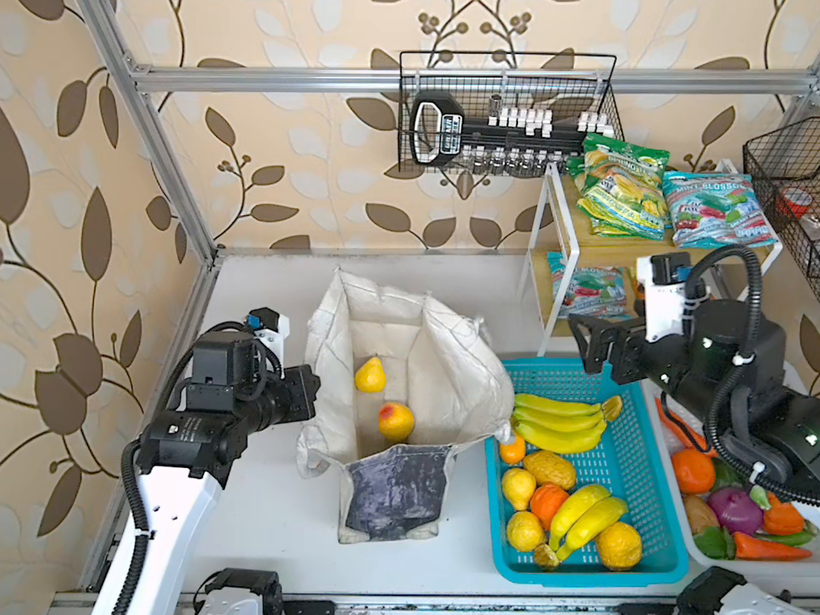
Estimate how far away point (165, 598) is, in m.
0.43
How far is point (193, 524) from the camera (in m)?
0.47
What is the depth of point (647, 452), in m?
0.82
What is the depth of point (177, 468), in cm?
48.1
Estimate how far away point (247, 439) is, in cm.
55.9
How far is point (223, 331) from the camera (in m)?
0.59
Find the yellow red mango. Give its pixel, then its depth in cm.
(396, 421), 89.7 cm
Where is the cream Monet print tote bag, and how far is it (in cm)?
(448, 365), 84.0 cm
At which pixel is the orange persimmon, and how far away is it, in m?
(547, 500), 0.814 m
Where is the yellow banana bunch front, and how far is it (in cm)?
(585, 513), 78.6 cm
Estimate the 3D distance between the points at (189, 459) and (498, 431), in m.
0.38
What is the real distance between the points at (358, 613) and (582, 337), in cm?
51.5
